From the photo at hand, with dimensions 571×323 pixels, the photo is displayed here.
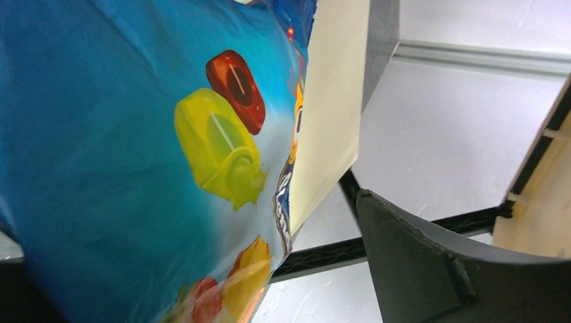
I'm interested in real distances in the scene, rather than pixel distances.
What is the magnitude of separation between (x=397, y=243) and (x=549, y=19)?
53.0 centimetres

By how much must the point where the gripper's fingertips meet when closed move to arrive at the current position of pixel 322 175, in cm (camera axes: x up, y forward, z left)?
(0.1, 19.9, -4.8)

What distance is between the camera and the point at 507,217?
0.319m

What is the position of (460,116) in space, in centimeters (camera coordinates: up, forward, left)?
(7.5, 47.2, -28.8)

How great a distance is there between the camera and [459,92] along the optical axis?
495mm

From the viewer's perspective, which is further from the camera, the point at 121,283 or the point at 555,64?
the point at 555,64

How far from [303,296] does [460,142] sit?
0.333m

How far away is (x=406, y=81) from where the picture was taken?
1.751 ft

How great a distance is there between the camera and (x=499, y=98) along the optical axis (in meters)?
0.469

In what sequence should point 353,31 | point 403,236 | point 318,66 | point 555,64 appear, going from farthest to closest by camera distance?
point 555,64 > point 353,31 > point 318,66 > point 403,236

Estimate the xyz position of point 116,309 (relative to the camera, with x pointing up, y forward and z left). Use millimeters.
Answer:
(-35, 69, 40)

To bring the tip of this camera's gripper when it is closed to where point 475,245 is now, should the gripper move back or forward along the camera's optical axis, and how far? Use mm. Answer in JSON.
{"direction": "back", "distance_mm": 72}

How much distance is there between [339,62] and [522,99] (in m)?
0.363

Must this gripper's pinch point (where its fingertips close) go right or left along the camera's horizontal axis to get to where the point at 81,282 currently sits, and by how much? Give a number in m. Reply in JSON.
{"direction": "left", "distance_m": 0.038}

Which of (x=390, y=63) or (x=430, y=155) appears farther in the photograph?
(x=390, y=63)

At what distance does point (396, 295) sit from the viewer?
3.82 inches

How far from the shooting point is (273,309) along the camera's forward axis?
1.326 feet

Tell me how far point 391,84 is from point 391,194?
22.0 centimetres

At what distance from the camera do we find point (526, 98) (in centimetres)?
45.7

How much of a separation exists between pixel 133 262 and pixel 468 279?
0.260 feet

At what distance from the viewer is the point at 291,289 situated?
1.346 feet

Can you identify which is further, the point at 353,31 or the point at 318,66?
the point at 353,31

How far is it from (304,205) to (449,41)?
0.416 meters

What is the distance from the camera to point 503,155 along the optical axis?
424 mm

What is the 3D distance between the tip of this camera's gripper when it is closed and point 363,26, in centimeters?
24.8

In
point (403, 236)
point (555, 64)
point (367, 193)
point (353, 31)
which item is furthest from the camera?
point (555, 64)

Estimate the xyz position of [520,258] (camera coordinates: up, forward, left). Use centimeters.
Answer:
(-2.0, 6.1, -5.0)
